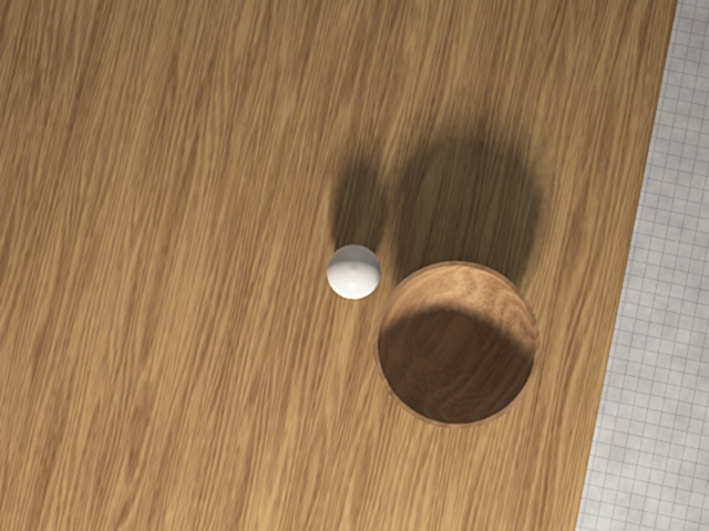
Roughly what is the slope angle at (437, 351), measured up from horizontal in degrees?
0 deg
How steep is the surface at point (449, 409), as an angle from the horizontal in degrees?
57 deg
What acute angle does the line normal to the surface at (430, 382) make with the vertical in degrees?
45 deg
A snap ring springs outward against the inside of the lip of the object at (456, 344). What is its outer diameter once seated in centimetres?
11.0 cm
